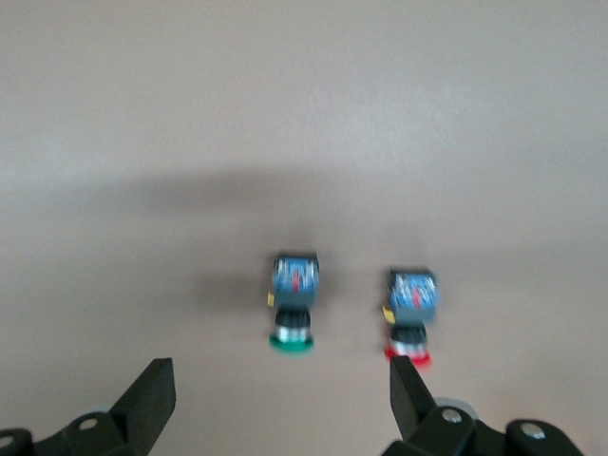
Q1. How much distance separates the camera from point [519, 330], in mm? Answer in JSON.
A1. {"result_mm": 321}

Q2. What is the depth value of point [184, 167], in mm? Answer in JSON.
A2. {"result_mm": 300}

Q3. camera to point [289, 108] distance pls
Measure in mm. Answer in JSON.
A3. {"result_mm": 289}

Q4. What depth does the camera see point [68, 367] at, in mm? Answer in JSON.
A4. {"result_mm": 334}

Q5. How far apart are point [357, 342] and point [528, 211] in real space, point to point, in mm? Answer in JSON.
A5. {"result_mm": 181}

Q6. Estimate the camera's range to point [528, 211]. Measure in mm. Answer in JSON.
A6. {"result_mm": 301}

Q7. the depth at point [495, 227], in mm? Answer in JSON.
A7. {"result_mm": 304}

